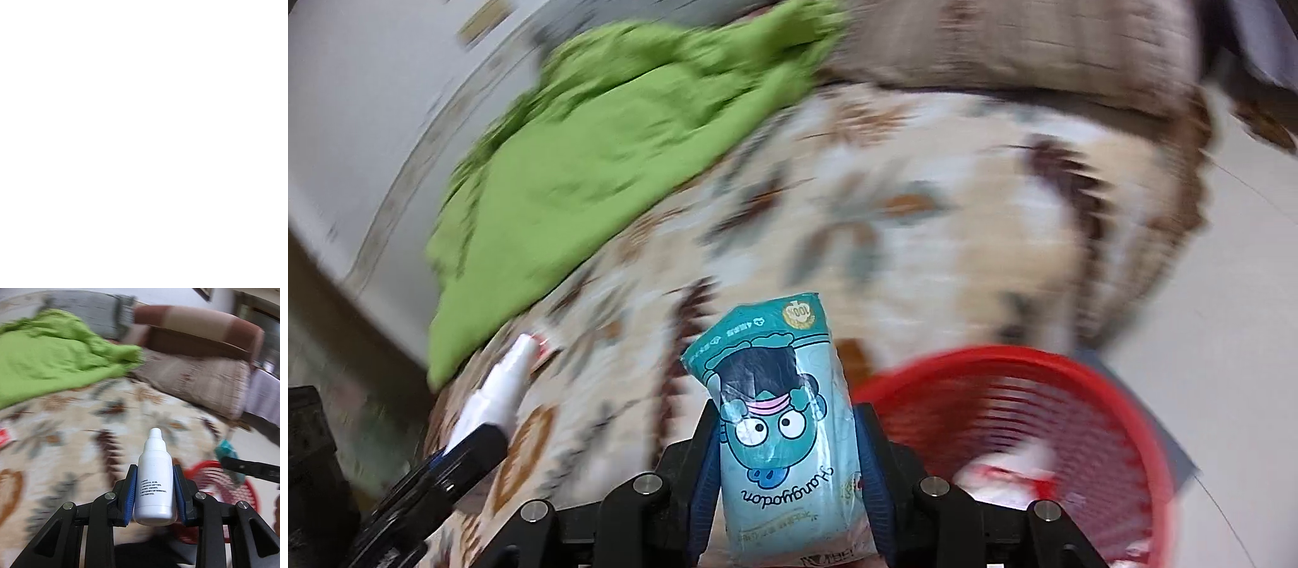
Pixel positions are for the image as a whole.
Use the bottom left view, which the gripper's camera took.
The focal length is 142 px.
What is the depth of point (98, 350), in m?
0.60
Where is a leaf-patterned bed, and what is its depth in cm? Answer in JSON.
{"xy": [69, 426], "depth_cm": 33.0}
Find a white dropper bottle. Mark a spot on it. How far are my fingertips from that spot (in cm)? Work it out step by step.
Where the fingertips would meet: at (155, 469), depth ≈ 13.1 cm
White dropper bottle: at (155, 481), depth ≈ 9.2 cm
Forward = object depth - fingertip depth = 9.2 - 13.1 = -3.9 cm
Right of the fingertips ≈ 0.0 cm
Down from the fingertips ≈ -0.1 cm
Straight-line distance = √(forward² + right² + down²) = √((-3.9)² + 0.0² + (-0.1)²) = 3.9 cm
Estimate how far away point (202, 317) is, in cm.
57.1
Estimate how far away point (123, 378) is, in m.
0.69
